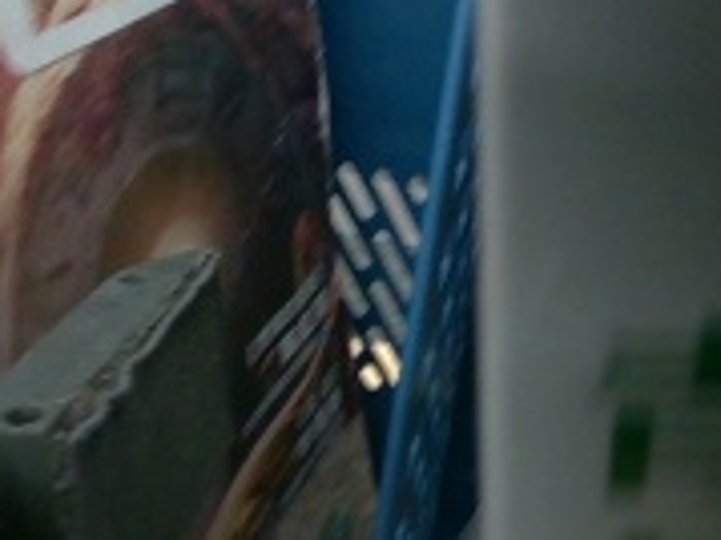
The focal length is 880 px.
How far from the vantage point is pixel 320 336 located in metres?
0.24

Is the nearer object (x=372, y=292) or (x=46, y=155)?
(x=46, y=155)

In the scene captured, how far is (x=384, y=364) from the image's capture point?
0.30m

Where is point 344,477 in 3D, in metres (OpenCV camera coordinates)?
(-0.004, 0.063, 0.272)

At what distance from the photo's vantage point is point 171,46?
0.536 ft

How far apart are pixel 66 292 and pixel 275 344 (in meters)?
0.07

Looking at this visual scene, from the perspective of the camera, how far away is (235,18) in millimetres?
181

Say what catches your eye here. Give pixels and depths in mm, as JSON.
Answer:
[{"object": "blue perforated rack wall", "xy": [400, 18], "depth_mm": 233}]

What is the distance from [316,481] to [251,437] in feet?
0.15

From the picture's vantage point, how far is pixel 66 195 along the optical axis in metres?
0.14

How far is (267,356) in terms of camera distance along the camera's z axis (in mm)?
216

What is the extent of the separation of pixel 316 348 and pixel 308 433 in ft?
0.08

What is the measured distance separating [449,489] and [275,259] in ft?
0.48

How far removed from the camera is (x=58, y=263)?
0.15 metres

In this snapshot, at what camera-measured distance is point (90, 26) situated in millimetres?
144

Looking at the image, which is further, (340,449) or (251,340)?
(340,449)

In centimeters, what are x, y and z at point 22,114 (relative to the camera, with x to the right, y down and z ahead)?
(-4.9, -2.3, 13.4)
